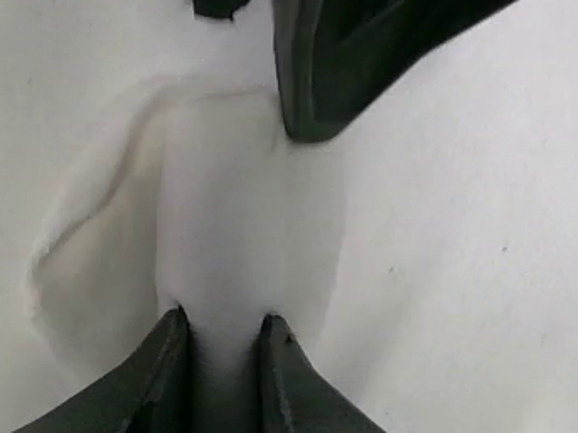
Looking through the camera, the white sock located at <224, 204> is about 0.141 meters away.
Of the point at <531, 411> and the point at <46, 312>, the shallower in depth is the point at <46, 312>.
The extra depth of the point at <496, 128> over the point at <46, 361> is 0.066 meters.
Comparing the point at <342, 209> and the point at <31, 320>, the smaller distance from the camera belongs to the point at <31, 320>.
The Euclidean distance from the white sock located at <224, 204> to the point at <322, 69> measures 0.037 meters.
